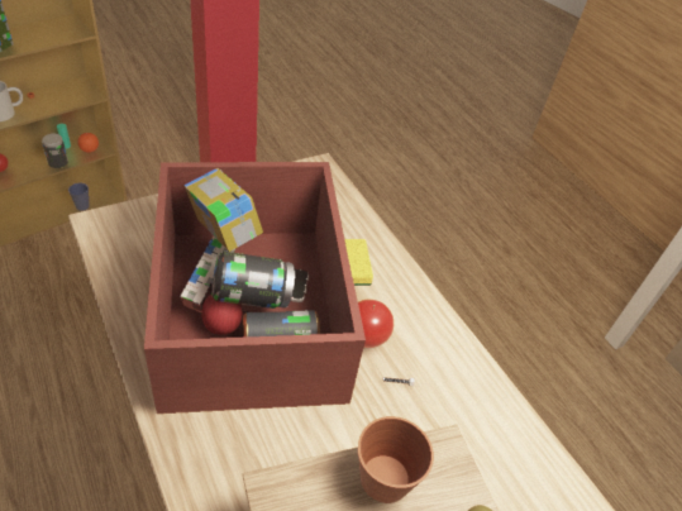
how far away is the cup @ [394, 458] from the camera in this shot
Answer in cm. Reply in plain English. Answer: 81.6 centimetres or so.
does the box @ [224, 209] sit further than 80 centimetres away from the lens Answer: Yes
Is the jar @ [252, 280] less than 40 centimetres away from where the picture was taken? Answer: No
